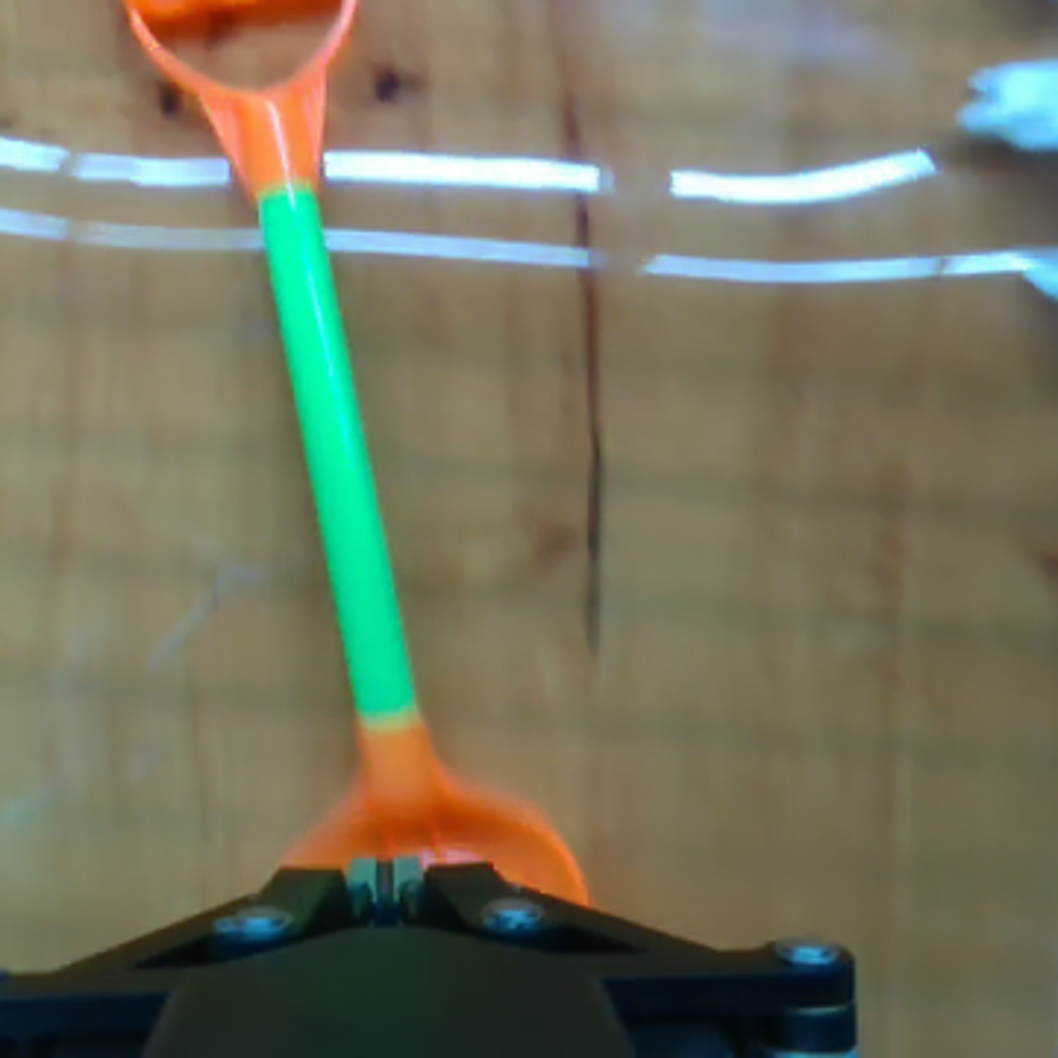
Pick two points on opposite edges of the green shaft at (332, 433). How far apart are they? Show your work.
Real size ≈ 17.1 cm
Opposite edges: (285, 190), (390, 724)
Apparent size = √((390 − 285)² + (724 − 190)²) = 544 px
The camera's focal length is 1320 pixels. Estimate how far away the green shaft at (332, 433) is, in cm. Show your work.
Depth = focal length × real size / apparent size = 1320 × 17.1 / 544 = 41.5 cm
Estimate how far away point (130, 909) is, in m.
0.44
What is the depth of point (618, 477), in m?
0.45
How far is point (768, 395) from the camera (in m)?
0.45
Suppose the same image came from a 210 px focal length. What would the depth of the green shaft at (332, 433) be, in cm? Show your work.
Depth = focal length × real size / apparent size = 210 × 17.1 / 544 = 6.6 cm
